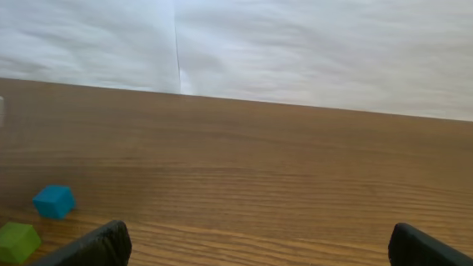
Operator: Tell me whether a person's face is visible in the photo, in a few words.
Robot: No, no face is visible.
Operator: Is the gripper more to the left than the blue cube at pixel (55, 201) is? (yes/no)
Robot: no
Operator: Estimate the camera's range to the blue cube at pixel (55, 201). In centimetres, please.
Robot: 30.0
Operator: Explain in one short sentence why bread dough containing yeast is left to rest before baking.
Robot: Resting gives the yeast time to produce gas that makes the dough rise.
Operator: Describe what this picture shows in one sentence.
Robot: A blue block and a green block sit at the left of a brown wooden surface, with a white backdrop behind it and dark gripper tips at the lower edge.
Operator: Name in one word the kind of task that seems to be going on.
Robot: Manipulation
